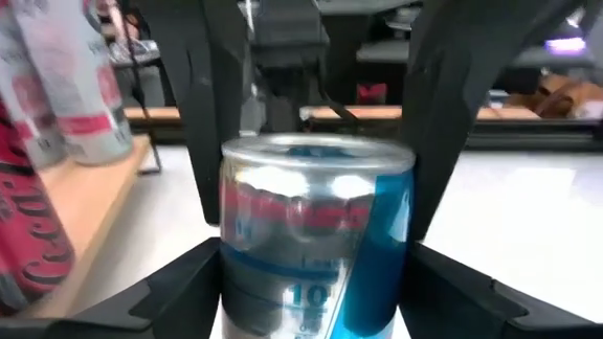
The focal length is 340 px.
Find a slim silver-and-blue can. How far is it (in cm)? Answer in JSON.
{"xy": [315, 251], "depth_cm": 7.7}
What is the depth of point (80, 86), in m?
0.275
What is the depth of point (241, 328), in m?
0.089
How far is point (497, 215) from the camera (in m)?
0.279
